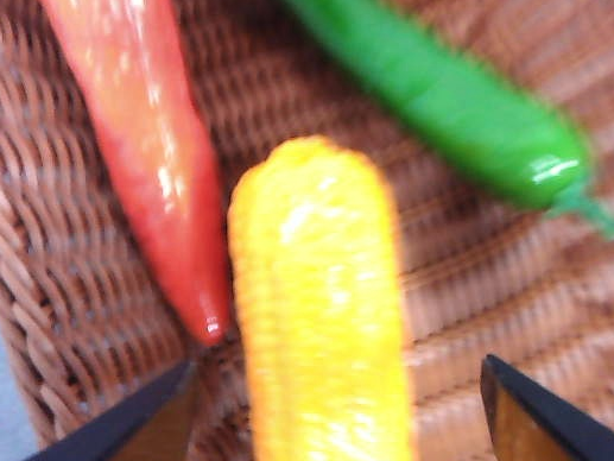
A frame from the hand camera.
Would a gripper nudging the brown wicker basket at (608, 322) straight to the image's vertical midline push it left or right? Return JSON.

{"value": "left"}

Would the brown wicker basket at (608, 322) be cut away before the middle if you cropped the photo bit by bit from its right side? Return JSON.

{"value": "yes"}

